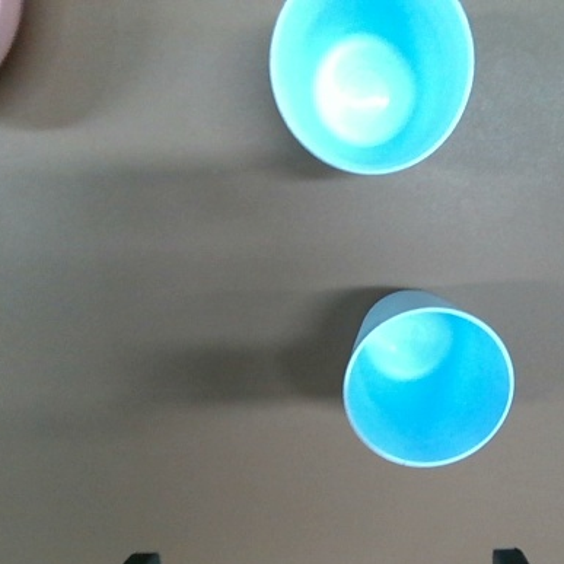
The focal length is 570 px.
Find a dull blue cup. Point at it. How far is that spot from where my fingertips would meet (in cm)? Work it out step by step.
Where the fingertips would meet: at (329, 557), depth ~ 16.4 cm
Dull blue cup: at (370, 76), depth ~ 28.5 cm
Ahead = object depth - fingertip depth = 28.5 - 16.4 = 12.1 cm
Right of the fingertips ~ 1.3 cm
Down from the fingertips ~ -19.9 cm
Straight-line distance = sqrt(ahead**2 + right**2 + down**2) = sqrt(12.1**2 + 1.3**2 + (-19.9)**2) = 23.3 cm
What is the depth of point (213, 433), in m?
0.345
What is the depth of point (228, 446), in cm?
34.8
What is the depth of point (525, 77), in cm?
28.9
